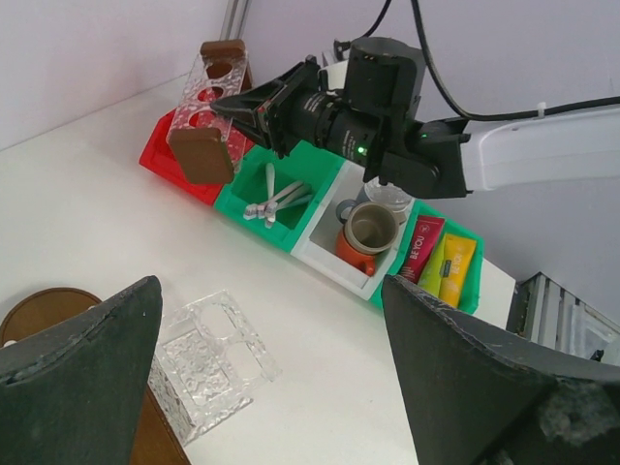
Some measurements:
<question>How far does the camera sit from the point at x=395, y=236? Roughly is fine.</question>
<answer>0.55 m.</answer>
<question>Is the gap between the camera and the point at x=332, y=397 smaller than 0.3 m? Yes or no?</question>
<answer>No.</answer>
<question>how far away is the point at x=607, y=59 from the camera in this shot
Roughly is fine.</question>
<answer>0.59 m.</answer>
